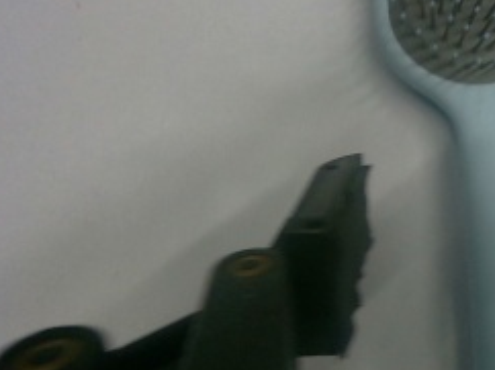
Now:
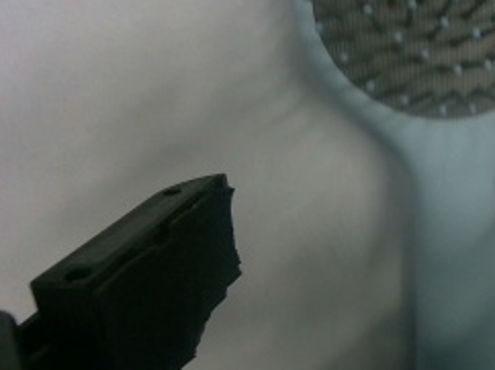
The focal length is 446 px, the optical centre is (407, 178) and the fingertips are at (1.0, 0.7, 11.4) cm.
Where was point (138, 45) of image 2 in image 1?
[263, 47]
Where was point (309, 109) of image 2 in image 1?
[382, 92]
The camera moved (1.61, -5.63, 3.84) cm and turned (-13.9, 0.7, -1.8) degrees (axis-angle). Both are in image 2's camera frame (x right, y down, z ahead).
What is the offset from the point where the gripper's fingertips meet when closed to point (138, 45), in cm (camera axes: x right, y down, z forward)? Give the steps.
Same point in image 1: (263, 47)
Lens distortion: small
Without the rotation = (263, 47) rotated by (13.9, -0.7, 1.8) degrees = (247, -89)
Parallax in y = -89 - 45 = -134 px
Pixels from centre = -89 - 178 = -267 px
Depth = (focal length · move down - pixels from centre · move ahead) / parallax = (446 · (-5.63) - (-267) · 3.84) / (-134) = (-2510.98 - (-1025.28)) / (-134) = -1485.7 / (-134) = 11.1 cm
Right of the camera = (x - centre x) · depth / focal length = (138 - 407) · 11.1 / 446 = -6.7 cm
Down from the camera = (y - centre y) · depth / focal length = (45 - 178) · 11.1 / 446 = -3.3 cm
From the fingertips = (right, down, depth) - fingertips = (-6.7, -3.3, 11.1) - (1.0, 0.7, 11.4) = (-7.7, -4.0, -0.3) cm
Would the fingertips close on that exact spot? no
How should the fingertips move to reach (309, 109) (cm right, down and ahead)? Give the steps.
Same point in image 1: (382, 92)
Lens distortion: small
Without the rotation = (382, 92) rotated by (13.9, -0.7, 1.8) degrees = (379, -29)
Parallax in y = -29 - 109 = -138 px
Pixels from centre = -29 - 178 = -207 px
Depth = (focal length · move down - pixels from centre · move ahead) / parallax = (446 · (-5.63) - (-207) · 3.84) / (-138) = (-2510.98 - (-794.88)) / (-138) = -1716.1 / (-138) = 12.4 cm
Right of the camera = (x - centre x) · depth / focal length = (309 - 407) · 12.4 / 446 = -2.7 cm
Down from the camera = (y - centre y) · depth / focal length = (109 - 178) · 12.4 / 446 = -1.9 cm
From the fingertips = (right, down, depth) - fingertips = (-2.7, -1.9, 12.4) - (1.0, 0.7, 11.4) = (-3.7, -2.6, 1.0) cm
Would the fingertips close on that exact spot? no
